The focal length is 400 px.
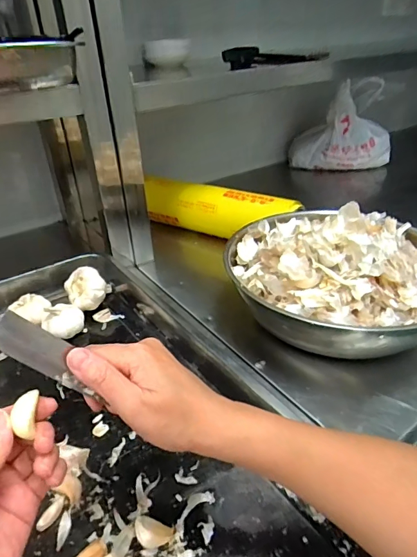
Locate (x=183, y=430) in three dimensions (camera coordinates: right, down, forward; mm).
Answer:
(-17, 104, 276)

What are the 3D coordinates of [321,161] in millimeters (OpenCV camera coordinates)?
(336, -348, 1201)

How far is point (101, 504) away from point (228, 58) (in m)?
0.759

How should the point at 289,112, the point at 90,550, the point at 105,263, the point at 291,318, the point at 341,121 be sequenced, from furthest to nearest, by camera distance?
the point at 289,112, the point at 341,121, the point at 105,263, the point at 291,318, the point at 90,550

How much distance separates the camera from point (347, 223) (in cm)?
53.2

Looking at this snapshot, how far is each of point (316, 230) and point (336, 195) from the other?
76.5cm

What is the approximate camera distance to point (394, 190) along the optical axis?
3.955 feet

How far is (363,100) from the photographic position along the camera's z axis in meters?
1.254

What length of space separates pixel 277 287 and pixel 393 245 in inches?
6.33

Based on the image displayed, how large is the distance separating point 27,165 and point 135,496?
105.8 cm

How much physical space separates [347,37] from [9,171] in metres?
1.277

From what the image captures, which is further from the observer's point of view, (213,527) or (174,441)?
(213,527)

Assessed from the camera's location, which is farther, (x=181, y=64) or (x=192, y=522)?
(x=181, y=64)

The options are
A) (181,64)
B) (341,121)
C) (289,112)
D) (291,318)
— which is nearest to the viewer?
(291,318)

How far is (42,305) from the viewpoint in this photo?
58.0 cm

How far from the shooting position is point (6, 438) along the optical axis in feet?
0.875

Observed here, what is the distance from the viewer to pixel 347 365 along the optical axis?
1.842ft

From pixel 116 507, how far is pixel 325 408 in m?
0.243

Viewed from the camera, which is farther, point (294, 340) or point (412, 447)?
point (294, 340)

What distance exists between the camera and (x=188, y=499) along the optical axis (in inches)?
14.59

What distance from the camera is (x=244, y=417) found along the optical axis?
0.289 m

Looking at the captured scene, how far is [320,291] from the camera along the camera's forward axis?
481 mm

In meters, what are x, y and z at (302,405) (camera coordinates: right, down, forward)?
(0.108, 0.146, 0.463)
